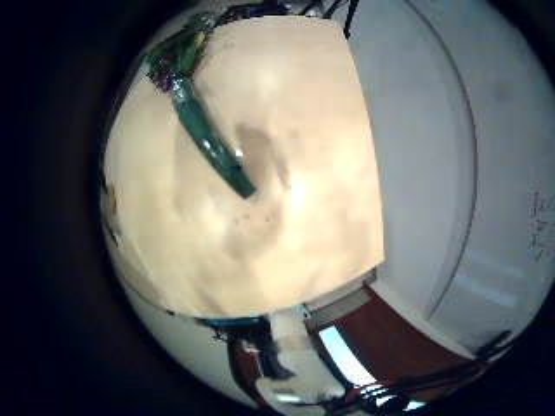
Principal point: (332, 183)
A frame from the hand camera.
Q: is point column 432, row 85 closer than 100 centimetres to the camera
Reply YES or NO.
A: YES
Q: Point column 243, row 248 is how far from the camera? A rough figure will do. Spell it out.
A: twenty centimetres
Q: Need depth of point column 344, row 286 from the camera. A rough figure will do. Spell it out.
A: one hundred twenty-one centimetres
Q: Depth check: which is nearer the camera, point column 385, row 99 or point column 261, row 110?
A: point column 261, row 110
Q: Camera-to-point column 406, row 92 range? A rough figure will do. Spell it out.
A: fifty-seven centimetres
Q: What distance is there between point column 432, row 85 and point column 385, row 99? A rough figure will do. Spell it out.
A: thirty-one centimetres
